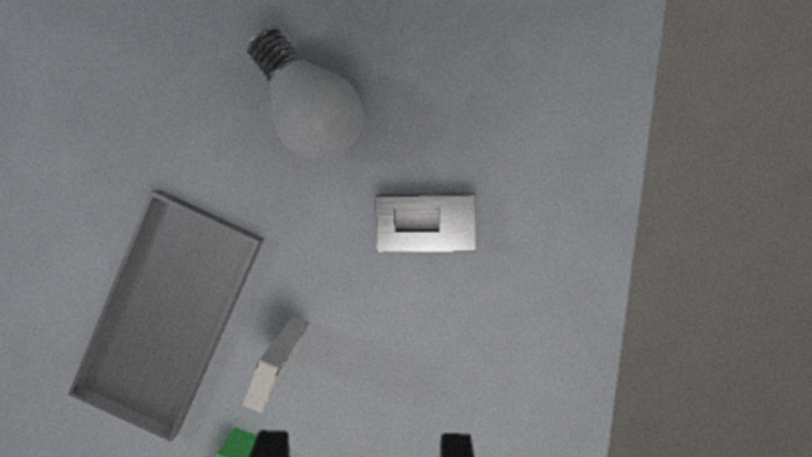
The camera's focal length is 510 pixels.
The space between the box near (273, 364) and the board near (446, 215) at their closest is 7.3 cm.
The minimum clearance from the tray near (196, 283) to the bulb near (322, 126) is 6.8 cm.
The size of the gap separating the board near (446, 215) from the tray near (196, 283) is 8.0 cm.
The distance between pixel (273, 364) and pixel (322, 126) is 13.7 cm.
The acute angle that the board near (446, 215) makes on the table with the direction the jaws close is 2 degrees.
